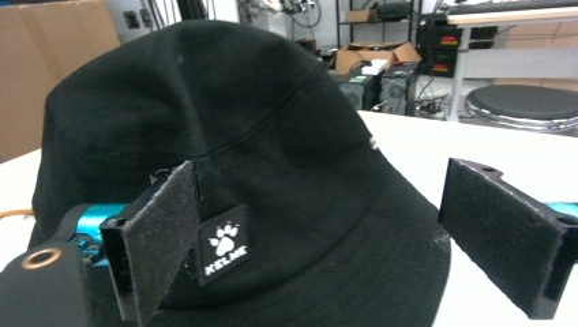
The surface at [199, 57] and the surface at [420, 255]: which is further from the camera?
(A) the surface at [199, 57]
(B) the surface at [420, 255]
B

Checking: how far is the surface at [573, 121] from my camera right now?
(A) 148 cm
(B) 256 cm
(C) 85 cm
C

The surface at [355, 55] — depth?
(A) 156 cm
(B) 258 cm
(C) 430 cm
B

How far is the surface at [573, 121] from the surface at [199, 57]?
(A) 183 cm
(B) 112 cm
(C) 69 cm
B

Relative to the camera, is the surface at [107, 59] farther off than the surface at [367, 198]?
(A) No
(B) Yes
A

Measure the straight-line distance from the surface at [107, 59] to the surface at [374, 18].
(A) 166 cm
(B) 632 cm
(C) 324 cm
C

